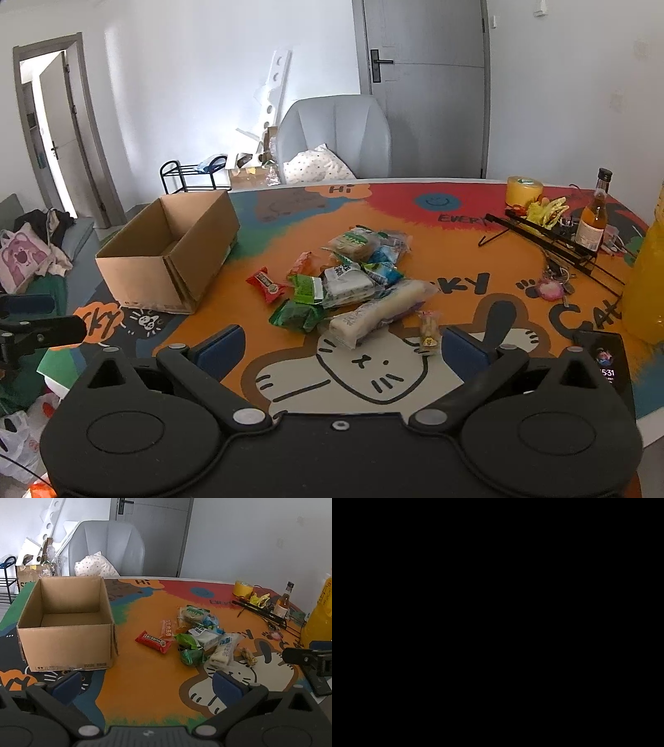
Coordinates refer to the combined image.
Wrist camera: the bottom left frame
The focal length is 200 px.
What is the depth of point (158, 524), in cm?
196.8
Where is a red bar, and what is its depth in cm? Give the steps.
Location: (154, 642)
Edges: (139, 635), (169, 648)
Span in pixels = sqrt((169 - 139)**2 + (648 - 635)**2) = 33 px
Real span ~ 6.9 cm
Depth = focal length * real span / span in pixels = 200 * 6.9 / 33 = 41.8 cm
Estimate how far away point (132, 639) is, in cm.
43.6
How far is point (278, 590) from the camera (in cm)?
96.1
